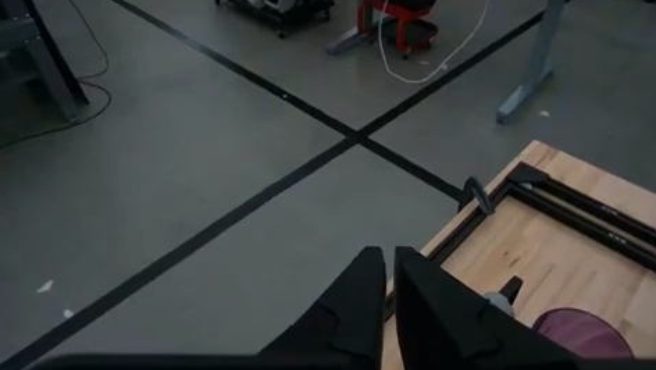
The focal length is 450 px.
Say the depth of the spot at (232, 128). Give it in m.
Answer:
About 2.53 m
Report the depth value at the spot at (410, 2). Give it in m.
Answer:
About 2.90 m
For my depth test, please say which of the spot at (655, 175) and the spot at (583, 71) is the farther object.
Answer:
The spot at (583, 71)
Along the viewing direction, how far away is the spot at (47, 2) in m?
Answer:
About 3.88 m
